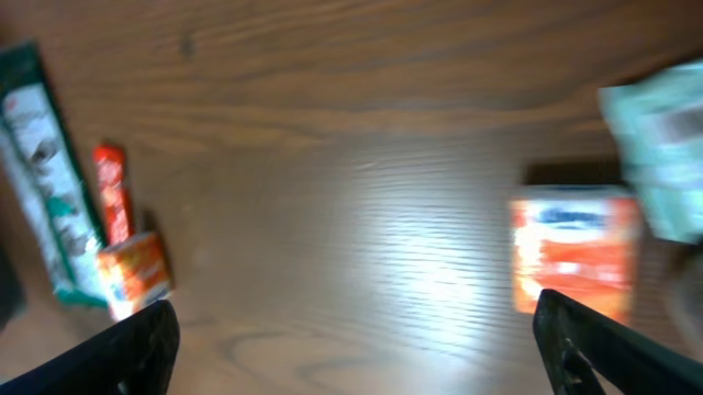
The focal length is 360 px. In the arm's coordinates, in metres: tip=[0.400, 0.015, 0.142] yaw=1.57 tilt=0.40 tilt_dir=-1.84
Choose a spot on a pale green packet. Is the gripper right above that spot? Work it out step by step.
Pale green packet: pixel (653, 109)
Going straight down, the gripper lands at: (440, 180)
Offset right in the image: about 0.095 m
Offset up in the image: about 0.050 m
Image right, in the arm's axes = (cos(yaw), sin(yaw)) = (cos(1.57), sin(1.57)) = (0.001, 1.000)
Image up, in the arm's axes = (-sin(yaw), cos(yaw)) = (-1.000, 0.001)
Move = offset right * image right + offset up * image up = 0.095 * (0.001, 1.000) + 0.050 * (-1.000, 0.001) = (-0.050, 0.095) m
New position = tip + move = (0.400, 0.015) + (-0.050, 0.095) = (0.350, 0.110) m
Distance to move = sqrt((-0.050)^2 + 0.095^2) = 0.107 m
Lined up (within 0.02 m)? 0.107 >= 0.02, so no
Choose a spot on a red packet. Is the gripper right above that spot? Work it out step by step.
Red packet: pixel (108, 155)
Going straight down, the gripper lands at: (440, 180)
Offset right in the image: about -0.315 m
Offset up in the image: about -0.009 m (as if seen from straight overhead; perspective puts the point's pixel above the landing spot)
Image right, in the arm's axes = (cos(yaw), sin(yaw)) = (cos(1.57), sin(1.57)) = (0.001, 1.000)
Image up, in the arm's axes = (-sin(yaw), cos(yaw)) = (-1.000, 0.001)
Move = offset right * image right + offset up * image up = -0.315 * (0.001, 1.000) + (-0.009) * (-1.000, 0.001) = (0.009, -0.315) m
New position = tip + move = (0.400, 0.015) + (0.009, -0.315) = (0.409, -0.300) m
Distance to move = sqrt(0.009^2 + (-0.315)^2) = 0.315 m
Lined up (within 0.02 m)? 0.315 >= 0.02, so no
